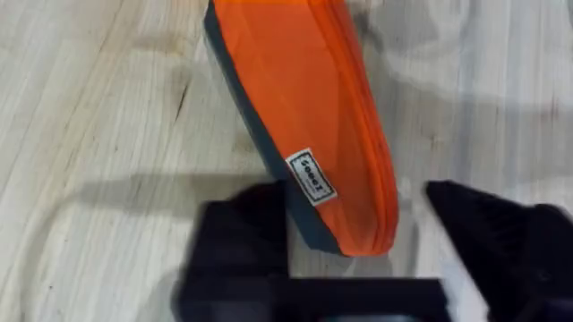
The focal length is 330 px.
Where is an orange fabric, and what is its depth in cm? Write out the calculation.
Position in the image: (291, 43)
Edge pixels: (271, 135), (372, 102)
Apparent size = sqrt((372 - 271)^2 + (135 - 102)^2) = 106 px
Real size ≈ 6.2 cm
Depth = focal length * real size / apparent size = 330 * 6.2 / 106 = 19.3 cm
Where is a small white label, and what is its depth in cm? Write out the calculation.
Position in the image: (319, 190)
Edge pixels: (296, 153), (325, 200)
Apparent size = sqrt((325 - 296)^2 + (200 - 153)^2) = 55 px
Real size ≈ 3.4 cm
Depth = focal length * real size / apparent size = 330 * 3.4 / 55 = 20.4 cm
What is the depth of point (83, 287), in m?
0.21
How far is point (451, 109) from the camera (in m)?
0.29
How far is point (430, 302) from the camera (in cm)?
10.1
